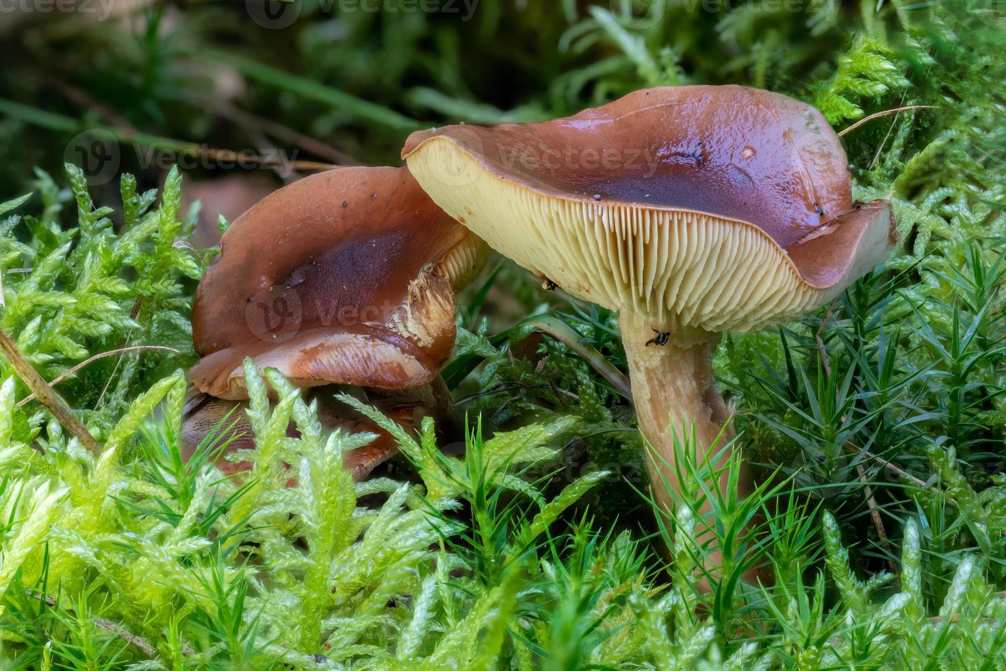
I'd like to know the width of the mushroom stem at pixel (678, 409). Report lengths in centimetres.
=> 1.3 centimeters
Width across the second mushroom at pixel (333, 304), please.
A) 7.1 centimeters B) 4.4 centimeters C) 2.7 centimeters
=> B
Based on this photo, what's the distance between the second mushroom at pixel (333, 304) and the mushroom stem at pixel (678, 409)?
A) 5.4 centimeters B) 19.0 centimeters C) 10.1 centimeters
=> A
